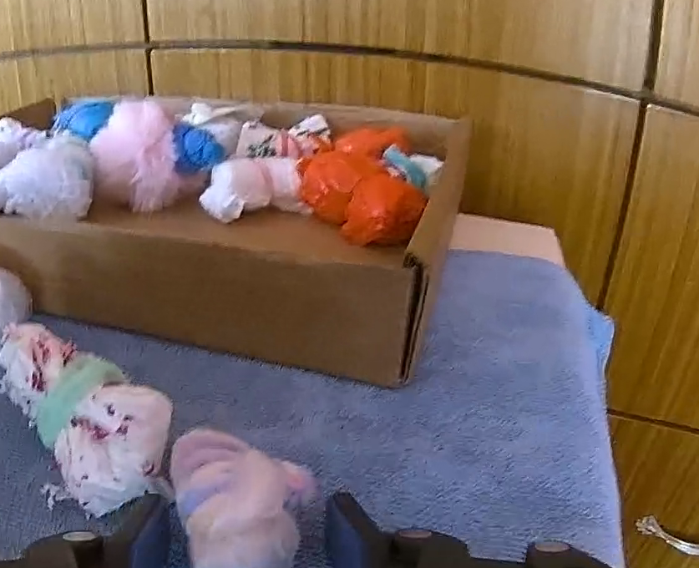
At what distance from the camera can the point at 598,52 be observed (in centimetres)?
33.6

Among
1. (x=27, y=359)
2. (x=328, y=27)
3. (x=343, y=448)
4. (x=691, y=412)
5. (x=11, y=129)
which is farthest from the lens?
(x=691, y=412)

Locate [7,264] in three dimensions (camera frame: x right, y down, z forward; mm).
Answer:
(-137, -11, 223)

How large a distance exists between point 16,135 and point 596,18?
352mm

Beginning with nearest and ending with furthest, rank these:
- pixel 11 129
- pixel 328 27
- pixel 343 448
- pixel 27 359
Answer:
pixel 27 359 → pixel 343 448 → pixel 11 129 → pixel 328 27

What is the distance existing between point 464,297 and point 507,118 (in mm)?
167

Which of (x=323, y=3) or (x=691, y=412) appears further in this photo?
(x=691, y=412)

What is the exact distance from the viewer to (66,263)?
21.4 centimetres

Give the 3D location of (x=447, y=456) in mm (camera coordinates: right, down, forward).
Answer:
(29, 49, 173)

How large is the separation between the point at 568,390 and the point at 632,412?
28.3 centimetres

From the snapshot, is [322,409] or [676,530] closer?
[322,409]

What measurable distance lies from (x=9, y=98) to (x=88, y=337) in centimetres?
35.0

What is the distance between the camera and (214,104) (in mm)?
406

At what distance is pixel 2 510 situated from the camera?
0.140 metres

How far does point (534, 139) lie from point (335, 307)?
0.240m

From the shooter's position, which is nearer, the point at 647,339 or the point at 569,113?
the point at 569,113

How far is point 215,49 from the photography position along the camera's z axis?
1.300ft

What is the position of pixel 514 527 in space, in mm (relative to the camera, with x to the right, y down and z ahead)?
(45, 62, 150)

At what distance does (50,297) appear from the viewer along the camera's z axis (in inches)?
8.86

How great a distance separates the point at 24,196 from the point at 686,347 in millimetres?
439

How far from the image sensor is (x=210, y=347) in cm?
21.5

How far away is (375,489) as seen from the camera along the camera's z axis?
0.161 metres

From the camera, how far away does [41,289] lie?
224 millimetres
